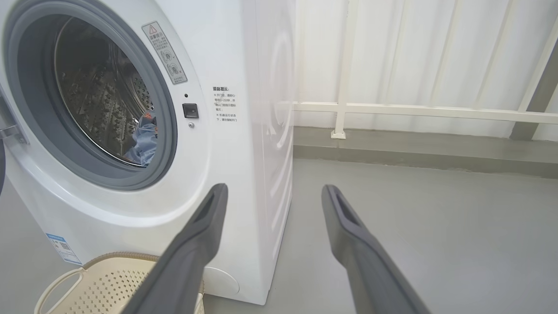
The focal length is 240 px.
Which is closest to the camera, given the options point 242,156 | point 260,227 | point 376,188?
point 242,156

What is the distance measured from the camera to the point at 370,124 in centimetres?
138.7

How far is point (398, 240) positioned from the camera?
744 millimetres

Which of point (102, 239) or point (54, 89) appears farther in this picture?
point (102, 239)

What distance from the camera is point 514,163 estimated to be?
106.7 centimetres

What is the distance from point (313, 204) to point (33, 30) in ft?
2.799

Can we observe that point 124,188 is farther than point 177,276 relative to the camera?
Yes

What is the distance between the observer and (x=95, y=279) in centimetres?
50.1

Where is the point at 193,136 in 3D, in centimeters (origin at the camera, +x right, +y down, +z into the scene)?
(-13.7, -3.2, 37.8)

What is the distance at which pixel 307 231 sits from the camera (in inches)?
30.62

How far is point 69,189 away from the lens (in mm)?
494

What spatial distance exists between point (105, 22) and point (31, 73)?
0.246 meters

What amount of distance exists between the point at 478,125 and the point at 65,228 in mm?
1778

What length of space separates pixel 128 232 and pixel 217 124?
0.357 m

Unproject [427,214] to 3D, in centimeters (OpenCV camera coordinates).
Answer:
(52.2, 20.2, 85.1)

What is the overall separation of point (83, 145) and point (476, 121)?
5.491 ft

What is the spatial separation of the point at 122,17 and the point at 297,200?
759mm

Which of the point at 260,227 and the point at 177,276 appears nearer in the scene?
the point at 177,276

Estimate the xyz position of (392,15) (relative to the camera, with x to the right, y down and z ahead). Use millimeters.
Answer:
(490, -611, 1081)

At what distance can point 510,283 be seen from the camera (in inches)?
23.36

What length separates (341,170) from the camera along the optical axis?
44.46 inches

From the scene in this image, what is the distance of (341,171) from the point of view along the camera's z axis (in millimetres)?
1129

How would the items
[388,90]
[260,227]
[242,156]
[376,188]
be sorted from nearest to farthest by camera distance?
[242,156] < [260,227] < [376,188] < [388,90]
